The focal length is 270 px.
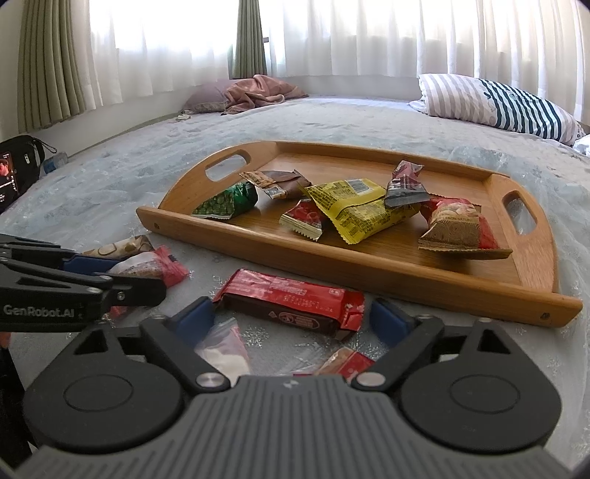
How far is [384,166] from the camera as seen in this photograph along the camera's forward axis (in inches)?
13.60

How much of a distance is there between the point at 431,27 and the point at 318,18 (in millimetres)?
687

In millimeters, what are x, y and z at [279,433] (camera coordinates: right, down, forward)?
(-2, 36, 40)

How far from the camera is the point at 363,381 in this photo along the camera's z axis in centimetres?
5.5

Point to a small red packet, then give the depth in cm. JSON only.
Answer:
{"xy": [346, 362], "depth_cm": 11.8}

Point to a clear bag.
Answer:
[225,346]

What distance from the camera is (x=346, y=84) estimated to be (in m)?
1.49

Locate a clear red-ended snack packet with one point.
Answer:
(147,268)

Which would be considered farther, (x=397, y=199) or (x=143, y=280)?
(x=397, y=199)

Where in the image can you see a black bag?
[18,165]

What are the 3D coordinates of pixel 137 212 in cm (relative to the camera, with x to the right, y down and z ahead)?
(-15.3, -2.2, 24.0)

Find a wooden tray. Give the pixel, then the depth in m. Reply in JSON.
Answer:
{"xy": [460, 287], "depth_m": 0.134}

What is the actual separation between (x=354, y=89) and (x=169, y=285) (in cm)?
166.3

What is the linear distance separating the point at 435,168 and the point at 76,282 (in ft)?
1.28

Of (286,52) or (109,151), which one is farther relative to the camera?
(286,52)

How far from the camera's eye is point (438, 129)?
654 mm

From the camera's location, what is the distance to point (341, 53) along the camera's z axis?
1383 millimetres

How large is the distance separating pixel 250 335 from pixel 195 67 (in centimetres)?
150.5

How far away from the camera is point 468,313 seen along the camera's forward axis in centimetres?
14.0

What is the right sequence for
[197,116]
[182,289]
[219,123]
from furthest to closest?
[197,116]
[219,123]
[182,289]

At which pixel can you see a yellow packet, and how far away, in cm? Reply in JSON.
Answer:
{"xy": [353, 210], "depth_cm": 20.3}

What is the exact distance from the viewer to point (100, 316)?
9.8cm

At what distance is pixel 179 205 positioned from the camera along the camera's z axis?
0.26 metres
